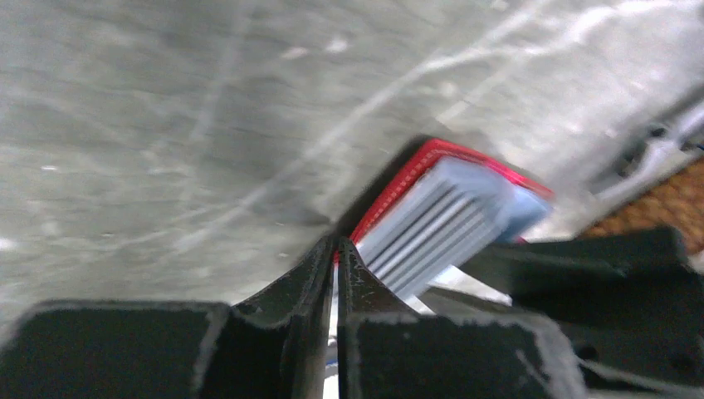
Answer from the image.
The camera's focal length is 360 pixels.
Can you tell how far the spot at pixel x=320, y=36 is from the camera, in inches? 3.4 in, roughly.
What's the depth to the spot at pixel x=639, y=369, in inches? 6.0 in or so.
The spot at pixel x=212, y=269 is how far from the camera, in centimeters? Estimated at 14.9 cm.
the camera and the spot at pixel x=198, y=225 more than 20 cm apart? no
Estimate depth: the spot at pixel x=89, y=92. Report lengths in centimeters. The camera is 7.5 cm from the spot at pixel x=89, y=92.
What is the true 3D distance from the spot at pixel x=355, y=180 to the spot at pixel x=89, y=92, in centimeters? About 8.9 cm apart.
